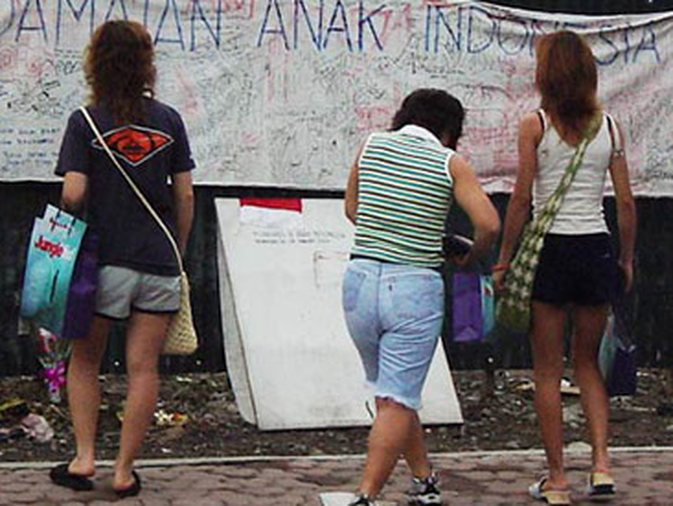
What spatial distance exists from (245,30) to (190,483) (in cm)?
276

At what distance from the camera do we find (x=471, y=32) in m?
9.44

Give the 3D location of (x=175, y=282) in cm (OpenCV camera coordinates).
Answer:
(-64, 12, 711)

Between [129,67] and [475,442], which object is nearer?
[129,67]

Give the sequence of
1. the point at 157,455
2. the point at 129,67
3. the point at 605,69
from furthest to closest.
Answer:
the point at 605,69 → the point at 157,455 → the point at 129,67

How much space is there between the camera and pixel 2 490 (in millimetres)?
7026

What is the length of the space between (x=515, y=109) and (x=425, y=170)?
3.14 metres

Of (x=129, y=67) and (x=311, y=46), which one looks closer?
(x=129, y=67)

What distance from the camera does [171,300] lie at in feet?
23.3

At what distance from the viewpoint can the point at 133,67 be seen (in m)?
6.92

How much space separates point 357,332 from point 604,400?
1121 mm

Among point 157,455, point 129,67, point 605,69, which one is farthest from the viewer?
point 605,69

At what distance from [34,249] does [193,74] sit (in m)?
2.34

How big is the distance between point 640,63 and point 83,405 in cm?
406

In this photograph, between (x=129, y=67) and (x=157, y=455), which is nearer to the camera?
(x=129, y=67)

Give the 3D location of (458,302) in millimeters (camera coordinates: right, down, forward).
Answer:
(468, 190, 6886)

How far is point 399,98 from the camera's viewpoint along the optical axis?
30.8 feet

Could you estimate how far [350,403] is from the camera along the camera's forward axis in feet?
28.4

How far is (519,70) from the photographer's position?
31.3 feet

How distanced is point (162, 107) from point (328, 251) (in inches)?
84.8

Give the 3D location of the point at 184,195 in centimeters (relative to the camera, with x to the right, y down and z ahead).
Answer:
(-60, -23, 711)

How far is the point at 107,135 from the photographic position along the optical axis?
697cm

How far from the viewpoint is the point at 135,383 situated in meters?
7.05
